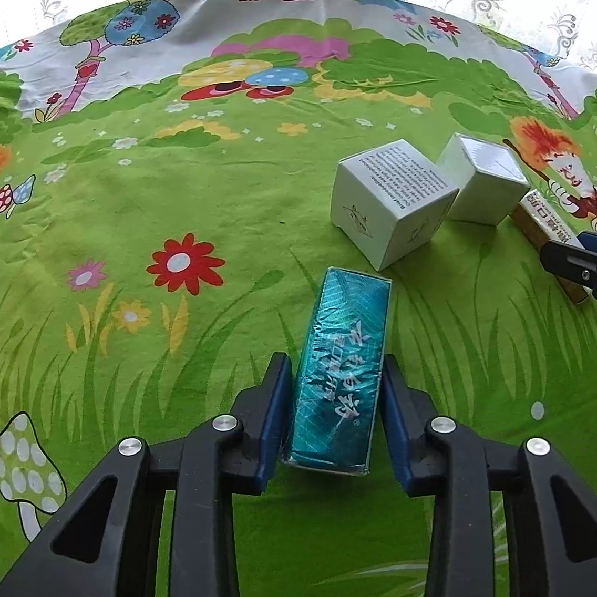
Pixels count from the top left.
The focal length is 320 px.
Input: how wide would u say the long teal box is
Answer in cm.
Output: 2.6 centimeters
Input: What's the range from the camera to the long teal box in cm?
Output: 10.0 centimeters
